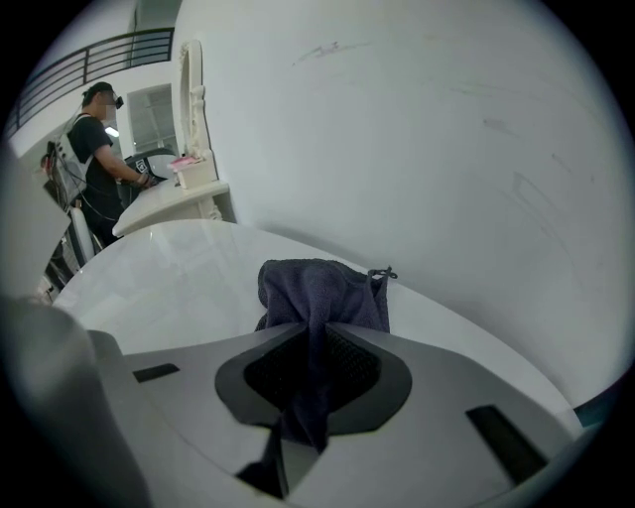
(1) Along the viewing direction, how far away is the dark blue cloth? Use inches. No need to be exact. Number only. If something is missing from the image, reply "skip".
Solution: 4
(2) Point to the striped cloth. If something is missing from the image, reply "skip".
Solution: skip
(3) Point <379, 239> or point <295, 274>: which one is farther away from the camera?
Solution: point <379, 239>
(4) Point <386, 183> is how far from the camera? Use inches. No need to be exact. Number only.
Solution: 6
